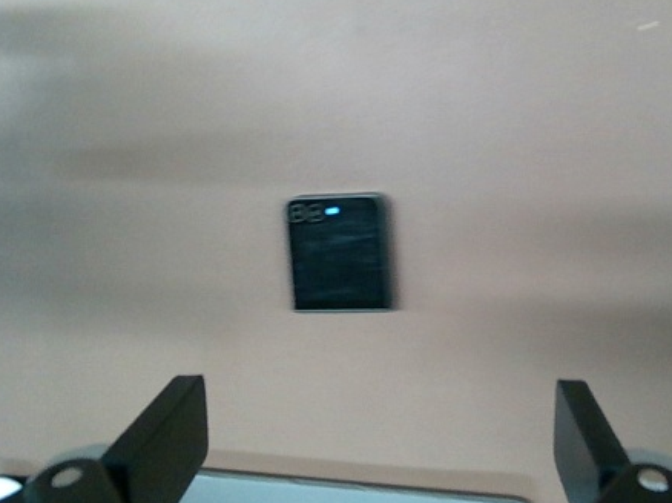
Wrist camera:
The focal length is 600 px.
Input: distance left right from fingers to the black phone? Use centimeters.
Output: 4.9 cm to the left
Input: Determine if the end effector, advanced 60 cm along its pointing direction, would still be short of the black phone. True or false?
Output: False
